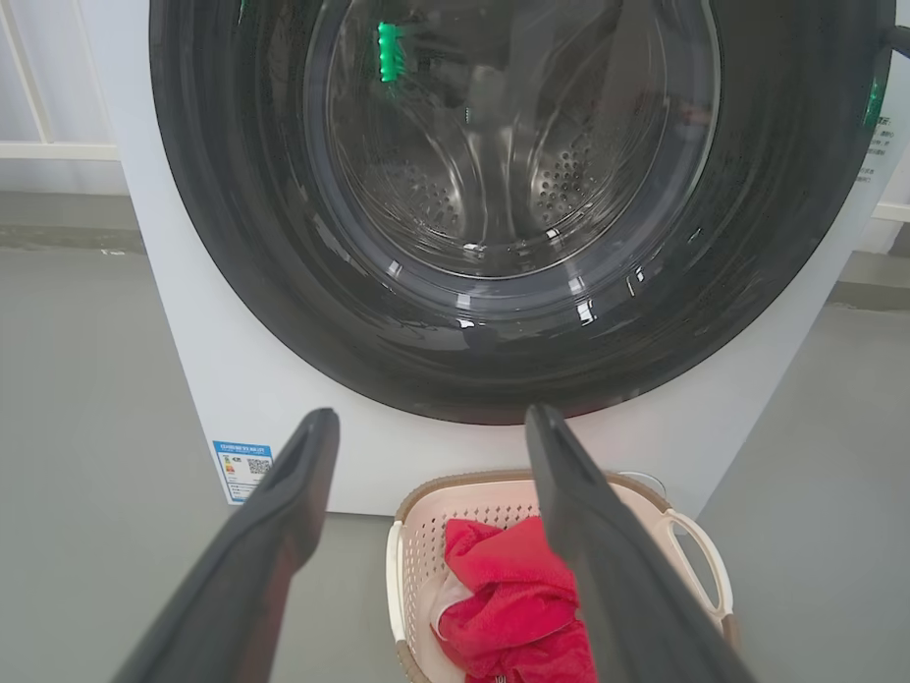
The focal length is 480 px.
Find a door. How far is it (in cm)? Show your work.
Pixel: (246, 246)
Edges: (187, 212), (837, 212)
Apparent size = 837 − 187 = 650 px
Actual size ≈ 45.1 cm
Depth = focal length × actual size / apparent size = 480 × 45.1 / 650 = 33.3 cm
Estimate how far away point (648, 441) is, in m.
0.489
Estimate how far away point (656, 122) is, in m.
0.336
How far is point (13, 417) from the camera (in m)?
0.719
